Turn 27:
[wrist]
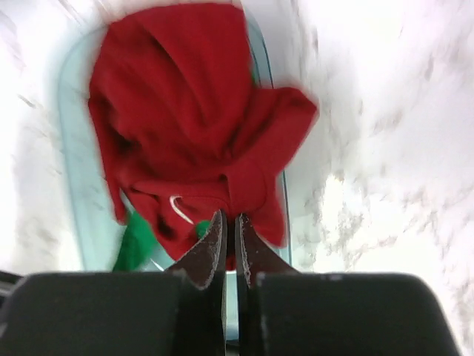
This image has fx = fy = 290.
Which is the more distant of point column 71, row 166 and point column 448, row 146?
Point column 71, row 166
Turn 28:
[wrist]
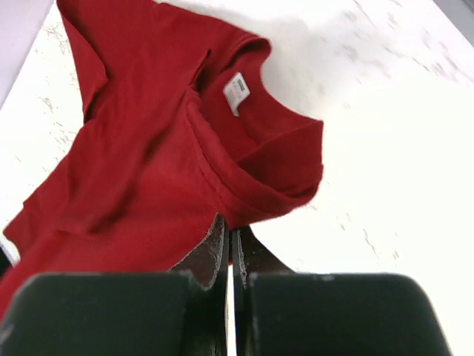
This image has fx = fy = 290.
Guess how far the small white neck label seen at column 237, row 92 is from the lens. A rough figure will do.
27 centimetres
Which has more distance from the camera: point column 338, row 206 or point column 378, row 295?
Point column 338, row 206
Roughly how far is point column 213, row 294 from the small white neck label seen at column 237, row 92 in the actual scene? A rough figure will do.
25 centimetres
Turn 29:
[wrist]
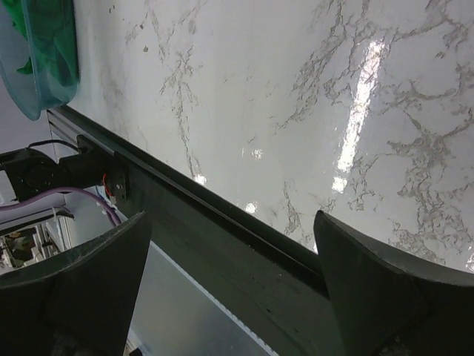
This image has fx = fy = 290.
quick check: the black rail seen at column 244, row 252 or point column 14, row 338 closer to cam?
Point column 14, row 338
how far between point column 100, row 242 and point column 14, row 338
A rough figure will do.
4 centimetres
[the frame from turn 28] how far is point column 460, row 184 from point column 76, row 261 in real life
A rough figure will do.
43 centimetres
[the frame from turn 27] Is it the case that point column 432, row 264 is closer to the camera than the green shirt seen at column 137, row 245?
Yes
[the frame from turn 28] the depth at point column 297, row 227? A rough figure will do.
32 centimetres
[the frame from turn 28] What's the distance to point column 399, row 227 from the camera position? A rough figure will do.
27 centimetres
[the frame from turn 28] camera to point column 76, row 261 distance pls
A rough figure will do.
37 centimetres
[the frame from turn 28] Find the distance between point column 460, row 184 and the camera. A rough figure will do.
25 centimetres
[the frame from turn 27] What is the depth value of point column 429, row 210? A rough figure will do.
34 centimetres
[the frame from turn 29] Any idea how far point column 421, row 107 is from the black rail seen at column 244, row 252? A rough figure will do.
22 centimetres
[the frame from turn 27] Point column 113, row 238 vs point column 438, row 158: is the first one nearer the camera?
No
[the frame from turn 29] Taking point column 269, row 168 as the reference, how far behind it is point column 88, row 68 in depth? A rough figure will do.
22 centimetres
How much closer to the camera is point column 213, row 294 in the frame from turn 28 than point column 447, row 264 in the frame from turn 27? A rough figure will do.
30 centimetres
